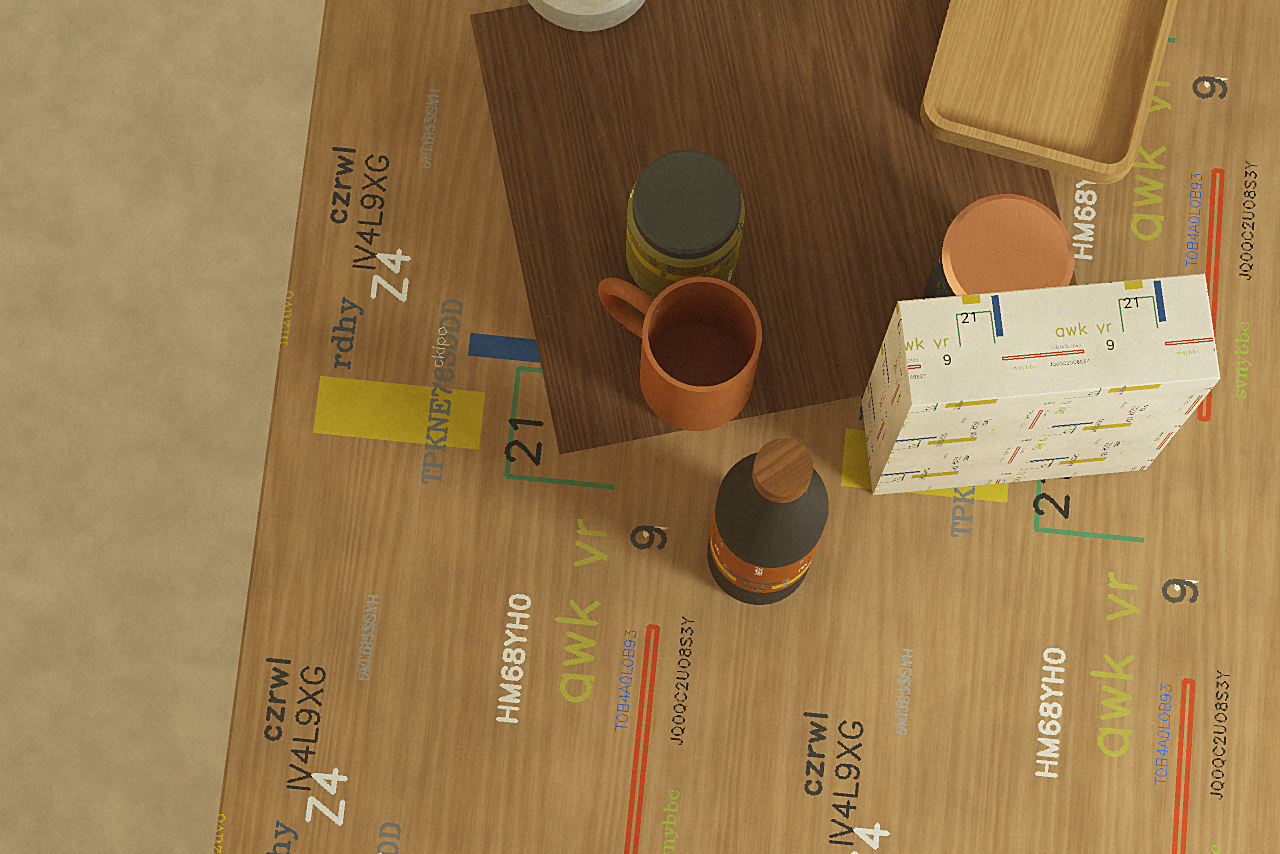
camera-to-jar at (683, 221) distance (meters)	1.71
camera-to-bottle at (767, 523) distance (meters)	1.60
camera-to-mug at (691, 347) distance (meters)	1.79
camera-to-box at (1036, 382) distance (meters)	1.57
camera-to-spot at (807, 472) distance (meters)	1.55
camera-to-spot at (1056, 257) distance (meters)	1.70
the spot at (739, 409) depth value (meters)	1.78
